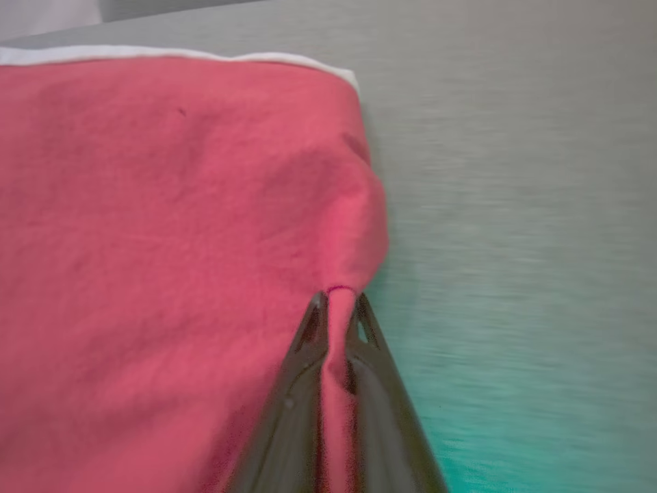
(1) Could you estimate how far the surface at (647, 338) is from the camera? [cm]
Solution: 9.5 cm.
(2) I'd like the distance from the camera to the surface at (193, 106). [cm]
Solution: 16.0 cm.
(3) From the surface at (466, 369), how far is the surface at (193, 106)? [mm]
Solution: 157 mm.
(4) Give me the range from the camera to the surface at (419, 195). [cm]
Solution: 12.9 cm.
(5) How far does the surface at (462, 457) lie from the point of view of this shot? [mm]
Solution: 89 mm.
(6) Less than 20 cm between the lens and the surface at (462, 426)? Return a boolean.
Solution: True
